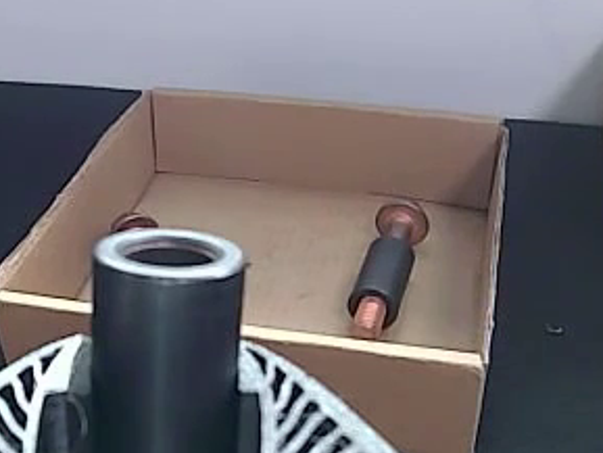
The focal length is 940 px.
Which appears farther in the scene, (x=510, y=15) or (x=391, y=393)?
(x=510, y=15)

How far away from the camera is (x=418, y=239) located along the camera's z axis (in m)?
0.39

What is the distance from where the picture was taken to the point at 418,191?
0.42 meters

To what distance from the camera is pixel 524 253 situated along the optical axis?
390 millimetres

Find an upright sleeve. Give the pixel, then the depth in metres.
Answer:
(167, 414), 0.114 metres

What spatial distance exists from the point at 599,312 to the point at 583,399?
48mm

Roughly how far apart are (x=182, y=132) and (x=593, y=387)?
203 mm

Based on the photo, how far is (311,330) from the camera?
348 mm

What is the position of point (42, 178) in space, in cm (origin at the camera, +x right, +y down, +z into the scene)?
(-12.7, -2.4, 45.7)

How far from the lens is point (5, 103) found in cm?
52.9

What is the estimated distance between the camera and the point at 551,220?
0.41 m

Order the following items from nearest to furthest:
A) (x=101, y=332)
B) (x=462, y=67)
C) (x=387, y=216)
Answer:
(x=101, y=332)
(x=387, y=216)
(x=462, y=67)

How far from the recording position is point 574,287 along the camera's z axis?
1.215 ft

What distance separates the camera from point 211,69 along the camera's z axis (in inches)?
20.30

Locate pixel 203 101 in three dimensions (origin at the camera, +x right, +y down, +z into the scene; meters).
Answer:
(-0.043, -0.055, 0.417)

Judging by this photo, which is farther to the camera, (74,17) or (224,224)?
(74,17)

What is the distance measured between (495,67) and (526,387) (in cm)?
21.3

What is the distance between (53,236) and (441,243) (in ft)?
0.51
